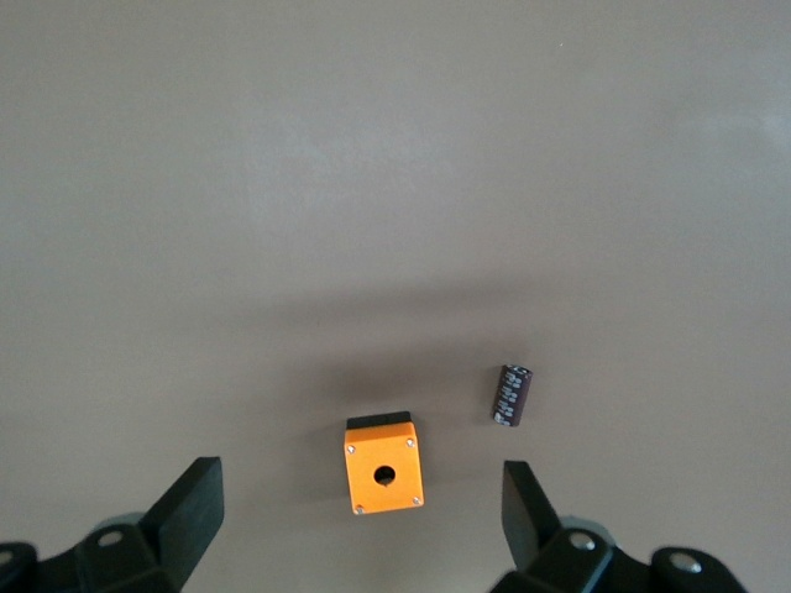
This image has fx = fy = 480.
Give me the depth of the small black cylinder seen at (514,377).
Around 51.3 cm.
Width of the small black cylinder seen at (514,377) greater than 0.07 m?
No
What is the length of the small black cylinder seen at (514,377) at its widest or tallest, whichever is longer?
6.7 cm, roughly.
